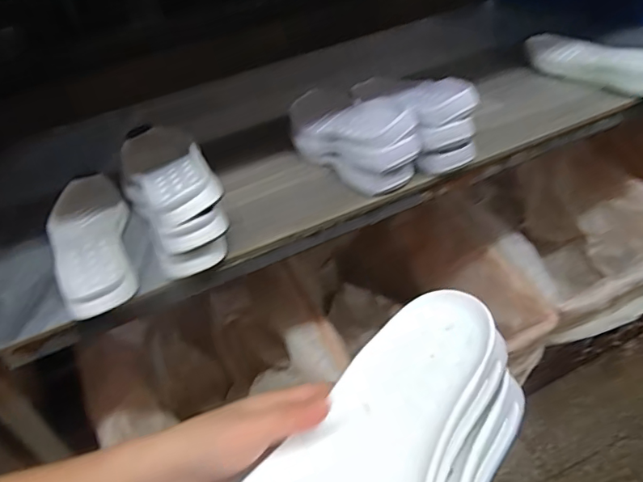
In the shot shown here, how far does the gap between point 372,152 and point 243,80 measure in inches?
24.48

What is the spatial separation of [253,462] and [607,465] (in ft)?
4.511

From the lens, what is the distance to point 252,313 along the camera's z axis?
124.2 cm

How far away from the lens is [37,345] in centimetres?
58.2

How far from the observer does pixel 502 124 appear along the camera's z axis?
843mm

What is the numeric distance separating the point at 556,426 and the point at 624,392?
0.250m

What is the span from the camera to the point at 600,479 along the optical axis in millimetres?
1311

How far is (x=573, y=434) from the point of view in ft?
4.602

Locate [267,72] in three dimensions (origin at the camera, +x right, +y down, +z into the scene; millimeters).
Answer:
(-134, -414, 1187)

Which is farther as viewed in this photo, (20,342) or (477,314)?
(20,342)

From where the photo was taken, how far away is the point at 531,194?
1.585 metres

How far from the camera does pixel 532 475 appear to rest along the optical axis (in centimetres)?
133.0

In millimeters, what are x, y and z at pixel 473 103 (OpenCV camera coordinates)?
(208, -190, 686)

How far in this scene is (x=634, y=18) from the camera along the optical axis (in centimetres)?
117.2

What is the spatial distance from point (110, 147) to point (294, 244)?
24.94 inches

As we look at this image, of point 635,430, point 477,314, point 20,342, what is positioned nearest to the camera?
point 477,314

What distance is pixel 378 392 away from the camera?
34.0cm

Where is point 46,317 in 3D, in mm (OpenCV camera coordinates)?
(-342, 95, 582)

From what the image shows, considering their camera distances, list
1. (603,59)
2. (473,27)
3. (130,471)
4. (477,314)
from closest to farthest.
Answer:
(130,471), (477,314), (603,59), (473,27)

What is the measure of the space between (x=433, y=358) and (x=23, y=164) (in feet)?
3.392

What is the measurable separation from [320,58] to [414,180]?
2.018ft

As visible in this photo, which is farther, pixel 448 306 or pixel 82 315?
pixel 82 315

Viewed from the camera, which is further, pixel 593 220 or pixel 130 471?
pixel 593 220
